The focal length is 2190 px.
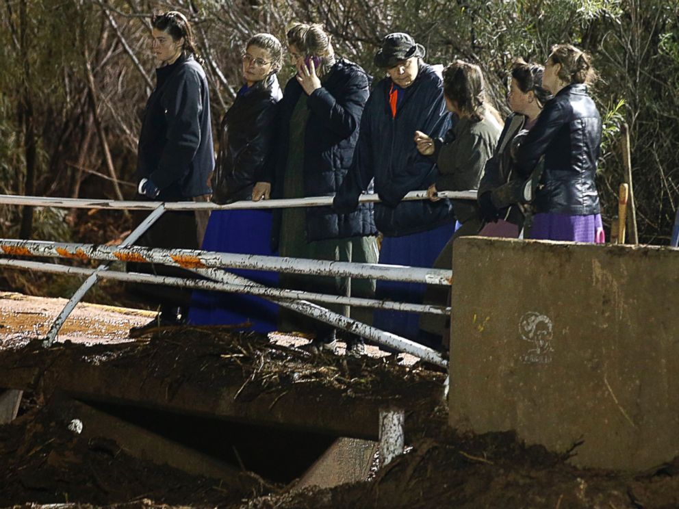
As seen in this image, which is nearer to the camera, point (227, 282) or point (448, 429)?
point (448, 429)

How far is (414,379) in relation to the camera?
9.28 metres

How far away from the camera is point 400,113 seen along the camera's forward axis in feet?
35.8

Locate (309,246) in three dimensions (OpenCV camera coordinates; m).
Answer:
(-0.16, -0.04, 11.58)

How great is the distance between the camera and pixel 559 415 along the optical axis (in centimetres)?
725

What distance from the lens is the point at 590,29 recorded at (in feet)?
55.7

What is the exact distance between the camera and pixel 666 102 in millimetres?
16219

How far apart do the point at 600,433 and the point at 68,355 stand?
149 inches

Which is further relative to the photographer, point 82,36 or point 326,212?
point 82,36

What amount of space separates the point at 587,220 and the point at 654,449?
253 centimetres

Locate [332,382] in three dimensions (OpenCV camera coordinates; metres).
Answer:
(-0.03, 0.55, 9.35)

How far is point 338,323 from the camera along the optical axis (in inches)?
343

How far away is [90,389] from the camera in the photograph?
10.1 metres

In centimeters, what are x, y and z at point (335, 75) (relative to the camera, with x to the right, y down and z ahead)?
(-2, -93, 1137)

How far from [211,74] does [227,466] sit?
13.9 metres

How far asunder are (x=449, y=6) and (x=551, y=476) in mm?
10328

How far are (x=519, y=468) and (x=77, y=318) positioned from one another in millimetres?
7322

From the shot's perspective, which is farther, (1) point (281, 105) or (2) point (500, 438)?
(1) point (281, 105)

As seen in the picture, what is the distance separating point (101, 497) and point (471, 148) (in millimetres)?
2483

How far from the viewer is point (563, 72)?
955 cm

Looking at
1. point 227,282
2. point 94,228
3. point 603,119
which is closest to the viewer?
point 227,282

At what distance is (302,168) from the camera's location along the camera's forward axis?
11.6 metres

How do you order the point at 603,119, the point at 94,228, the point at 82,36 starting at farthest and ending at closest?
the point at 94,228
the point at 82,36
the point at 603,119
